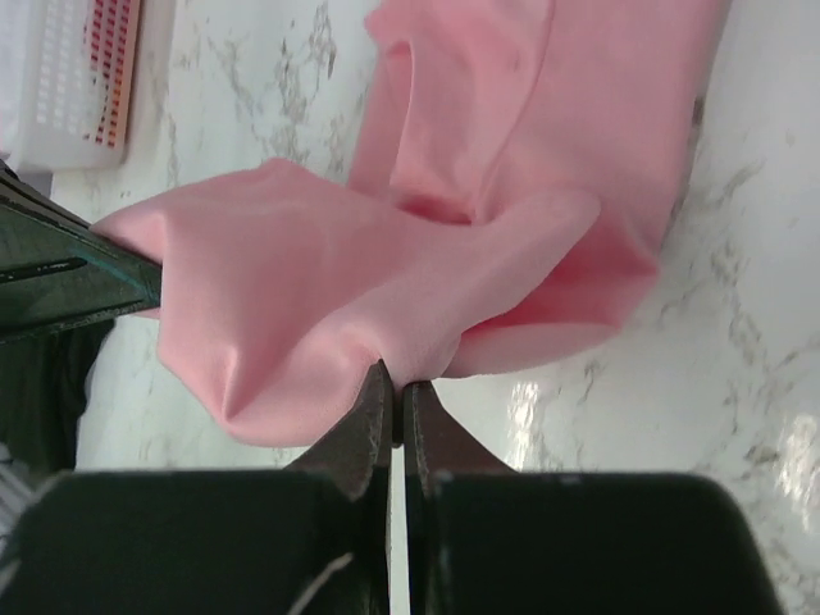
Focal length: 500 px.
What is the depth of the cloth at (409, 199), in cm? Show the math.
Physical size: about 24.9 cm
Edges: (163, 284), (693, 103)
Size in the image = sqrt((693 - 163)^2 + (284 - 103)^2) = 560 px
Distance = focal length * physical size / size in the image = 500 * 24.9 / 560 = 22.2 cm
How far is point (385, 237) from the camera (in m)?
0.243
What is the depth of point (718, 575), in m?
0.030
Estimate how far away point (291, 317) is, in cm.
20.1
